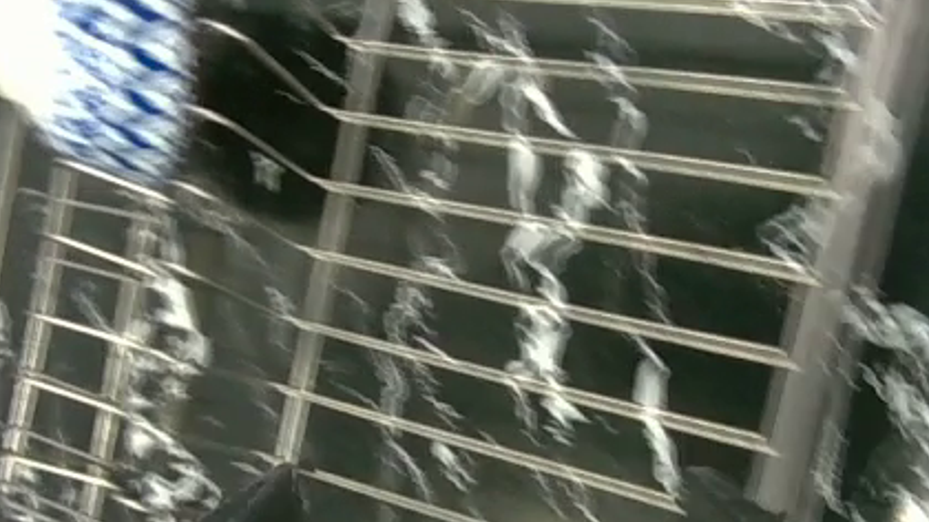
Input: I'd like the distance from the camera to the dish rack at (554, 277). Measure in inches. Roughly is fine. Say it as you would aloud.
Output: fourteen inches
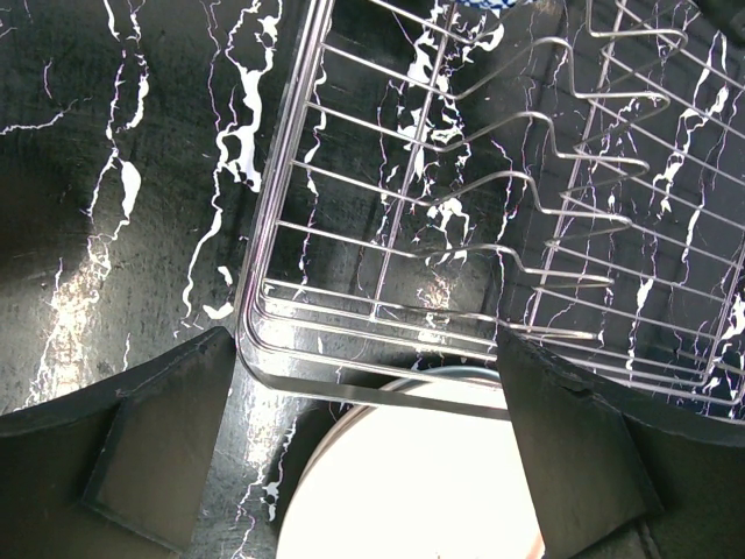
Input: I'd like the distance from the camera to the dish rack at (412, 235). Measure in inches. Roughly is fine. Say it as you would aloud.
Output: eleven inches
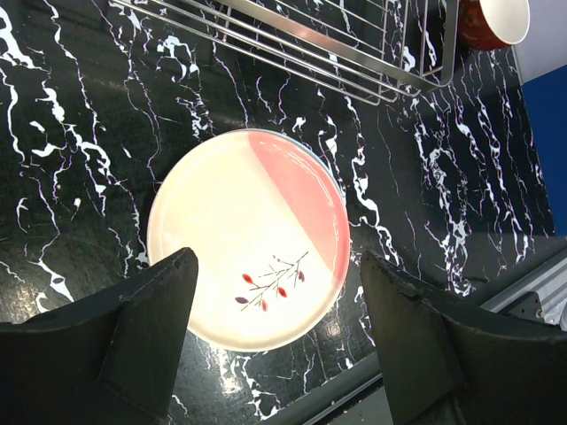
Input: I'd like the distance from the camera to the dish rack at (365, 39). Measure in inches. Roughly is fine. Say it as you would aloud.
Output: seventeen inches
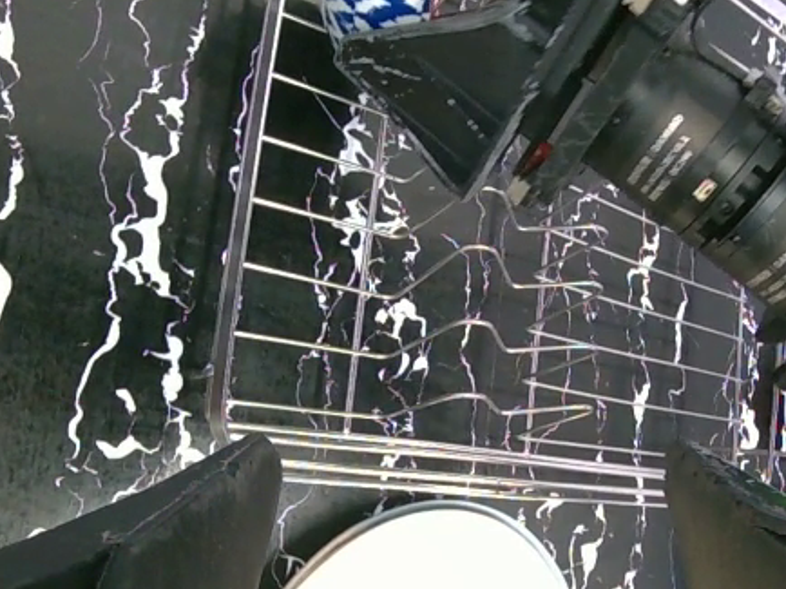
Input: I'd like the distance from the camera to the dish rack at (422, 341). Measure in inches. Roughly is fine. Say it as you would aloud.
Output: fifteen inches
